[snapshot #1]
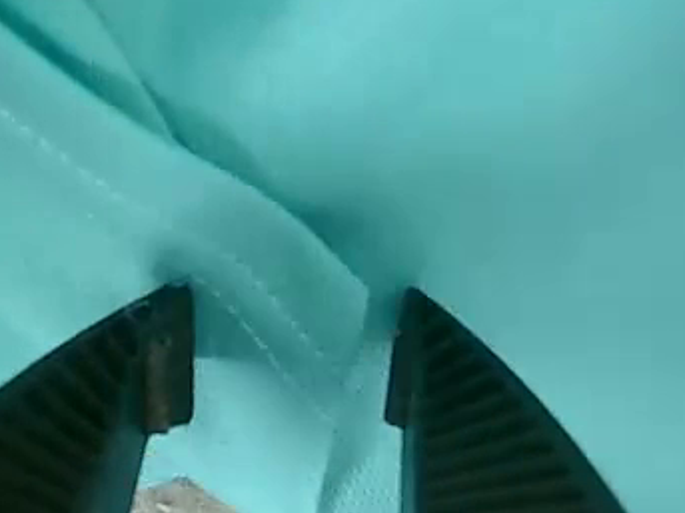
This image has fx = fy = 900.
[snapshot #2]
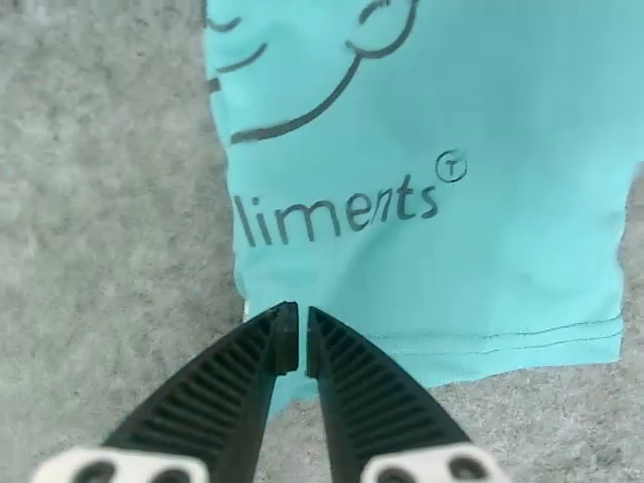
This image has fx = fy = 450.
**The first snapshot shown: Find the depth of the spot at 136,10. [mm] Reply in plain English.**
About 105 millimeters.

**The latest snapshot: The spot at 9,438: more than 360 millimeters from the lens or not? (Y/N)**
N

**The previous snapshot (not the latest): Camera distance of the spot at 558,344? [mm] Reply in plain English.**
I'd estimate 140 millimeters.

